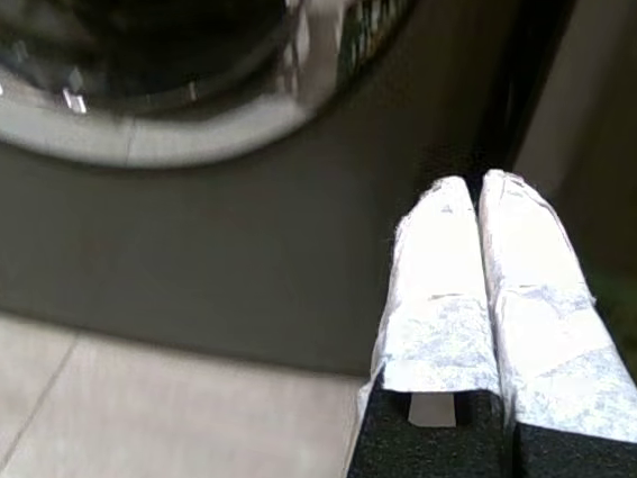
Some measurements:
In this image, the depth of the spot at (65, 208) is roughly 733 mm.
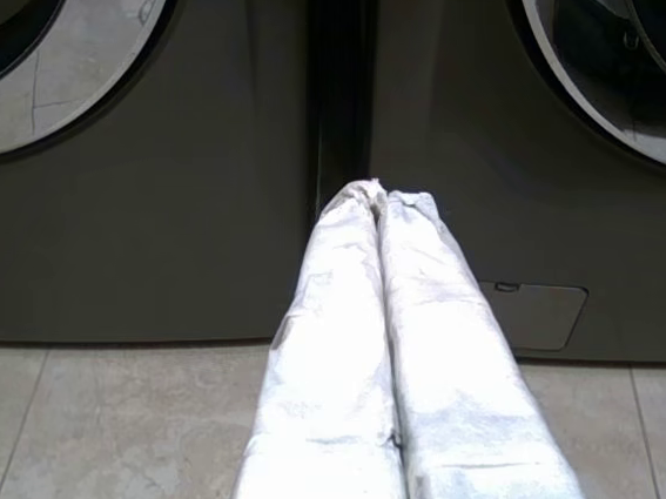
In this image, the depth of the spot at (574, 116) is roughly 606 mm.
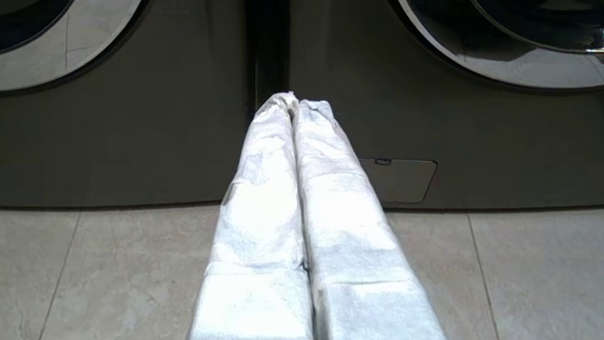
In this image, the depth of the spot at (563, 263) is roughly 867 mm.
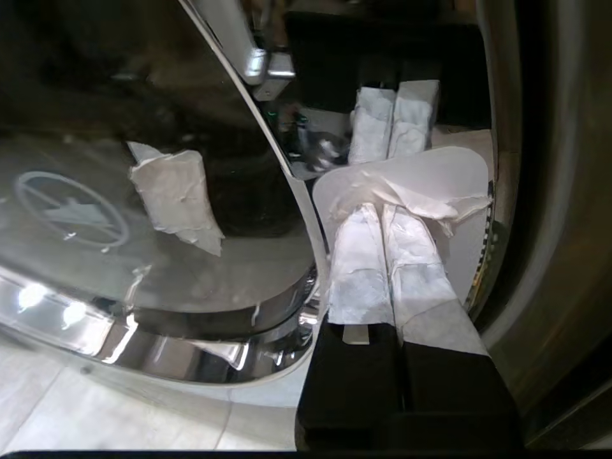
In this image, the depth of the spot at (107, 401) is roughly 758 mm.
